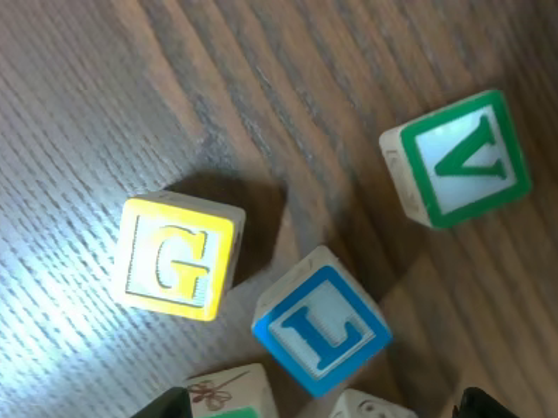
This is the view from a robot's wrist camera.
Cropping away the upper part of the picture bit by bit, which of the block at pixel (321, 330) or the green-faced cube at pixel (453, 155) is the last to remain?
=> the block
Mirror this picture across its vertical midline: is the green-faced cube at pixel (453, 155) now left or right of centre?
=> left
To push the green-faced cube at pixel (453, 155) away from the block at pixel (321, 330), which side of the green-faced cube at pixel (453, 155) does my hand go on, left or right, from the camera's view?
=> left
